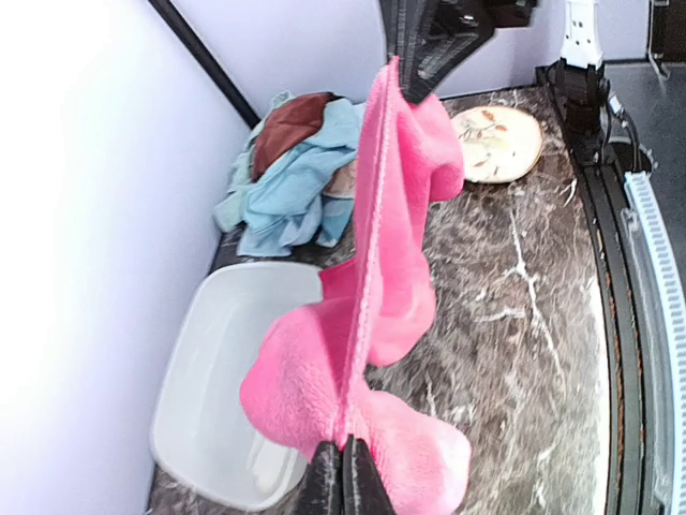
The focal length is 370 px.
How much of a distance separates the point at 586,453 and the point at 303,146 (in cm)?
64.8

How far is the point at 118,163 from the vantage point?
59.3 cm

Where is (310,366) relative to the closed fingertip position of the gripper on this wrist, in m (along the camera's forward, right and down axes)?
(0.013, -0.009, -0.022)

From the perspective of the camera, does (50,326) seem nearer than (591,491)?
No

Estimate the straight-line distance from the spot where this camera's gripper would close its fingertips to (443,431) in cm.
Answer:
4.8

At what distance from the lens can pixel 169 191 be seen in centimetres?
70.5

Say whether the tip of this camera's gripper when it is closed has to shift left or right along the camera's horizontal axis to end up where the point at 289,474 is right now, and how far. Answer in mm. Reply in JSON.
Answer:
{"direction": "left", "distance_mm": 55}

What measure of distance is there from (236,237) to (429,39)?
652 millimetres

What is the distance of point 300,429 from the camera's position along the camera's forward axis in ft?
0.324

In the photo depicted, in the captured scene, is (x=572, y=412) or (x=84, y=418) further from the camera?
(x=84, y=418)

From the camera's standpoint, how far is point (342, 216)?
649mm

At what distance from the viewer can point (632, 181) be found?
1.439ft

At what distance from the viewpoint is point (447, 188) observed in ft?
0.671

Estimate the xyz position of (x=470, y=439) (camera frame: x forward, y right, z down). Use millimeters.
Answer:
(391, 166, 219)

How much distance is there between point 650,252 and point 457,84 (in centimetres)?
57.0

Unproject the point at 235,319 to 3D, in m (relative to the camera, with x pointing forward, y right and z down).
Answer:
(0.643, -0.178, 0.109)

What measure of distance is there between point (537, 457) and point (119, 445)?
0.662 m

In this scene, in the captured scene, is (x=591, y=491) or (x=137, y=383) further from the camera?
(x=137, y=383)

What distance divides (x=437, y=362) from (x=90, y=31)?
83.8 centimetres

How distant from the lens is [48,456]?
40.3cm

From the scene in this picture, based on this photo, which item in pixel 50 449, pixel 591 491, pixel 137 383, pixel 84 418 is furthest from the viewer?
pixel 137 383

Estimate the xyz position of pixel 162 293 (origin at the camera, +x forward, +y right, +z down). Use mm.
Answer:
(671, -338, 68)

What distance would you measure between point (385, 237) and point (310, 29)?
75.0cm

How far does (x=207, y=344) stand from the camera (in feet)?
2.012

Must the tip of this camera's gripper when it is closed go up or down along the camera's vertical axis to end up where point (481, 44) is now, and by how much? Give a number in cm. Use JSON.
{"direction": "up", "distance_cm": 17.8}

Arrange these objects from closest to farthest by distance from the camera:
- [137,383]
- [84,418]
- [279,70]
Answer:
[84,418]
[137,383]
[279,70]

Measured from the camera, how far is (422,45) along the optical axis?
164mm
